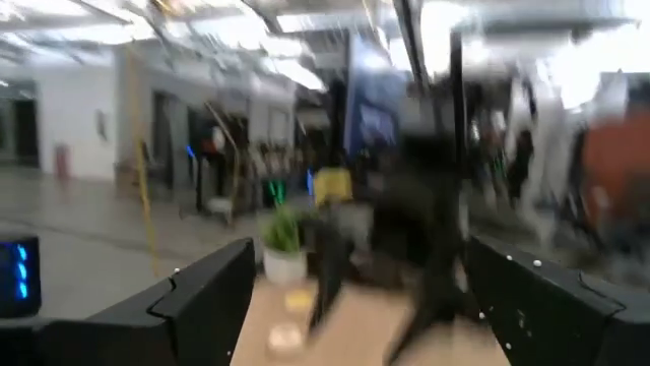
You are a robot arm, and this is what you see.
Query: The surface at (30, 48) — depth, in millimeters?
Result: 4917 millimeters.
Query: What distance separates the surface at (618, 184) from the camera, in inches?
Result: 123.5 inches.
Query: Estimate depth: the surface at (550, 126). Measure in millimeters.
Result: 3670 millimeters.
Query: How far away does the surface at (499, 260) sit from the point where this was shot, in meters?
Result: 0.086 meters.
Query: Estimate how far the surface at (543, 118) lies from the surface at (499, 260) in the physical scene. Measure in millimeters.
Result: 4365 millimeters.
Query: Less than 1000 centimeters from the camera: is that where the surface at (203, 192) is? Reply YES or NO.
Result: YES.
